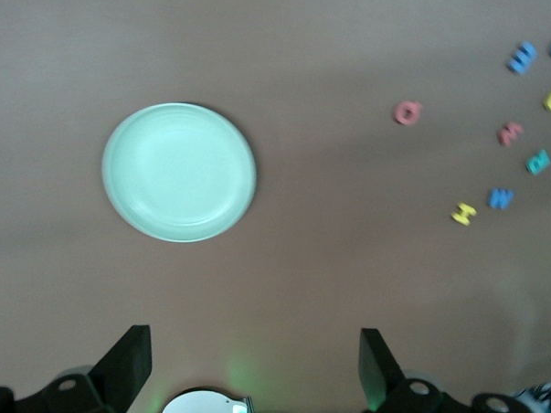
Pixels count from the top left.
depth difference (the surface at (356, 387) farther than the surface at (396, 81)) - 0.227 m
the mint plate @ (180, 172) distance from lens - 0.508 m
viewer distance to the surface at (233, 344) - 0.643 m
